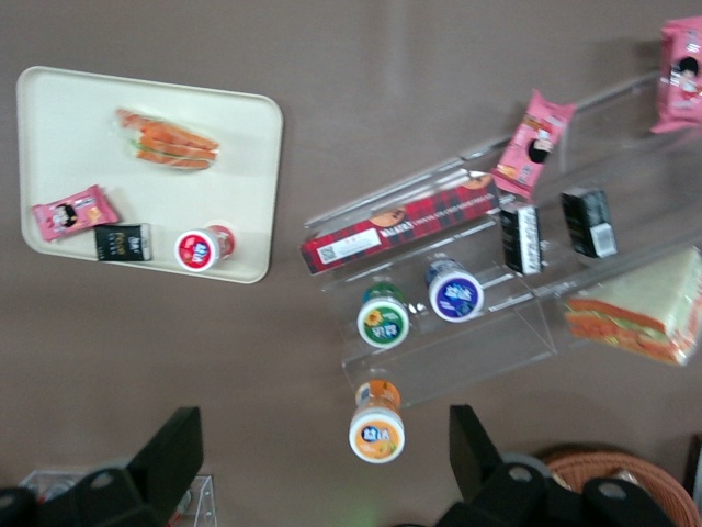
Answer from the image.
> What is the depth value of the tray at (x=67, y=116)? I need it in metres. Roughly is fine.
Approximately 0.60m.
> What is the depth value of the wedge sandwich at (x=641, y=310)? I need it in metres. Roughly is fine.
Approximately 0.38m.
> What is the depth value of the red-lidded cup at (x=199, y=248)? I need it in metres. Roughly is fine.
Approximately 0.54m.
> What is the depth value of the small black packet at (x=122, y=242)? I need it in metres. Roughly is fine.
Approximately 0.60m.
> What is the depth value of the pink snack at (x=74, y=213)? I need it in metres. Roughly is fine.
Approximately 0.59m.
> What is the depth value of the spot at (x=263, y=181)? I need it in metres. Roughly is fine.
Approximately 0.60m.
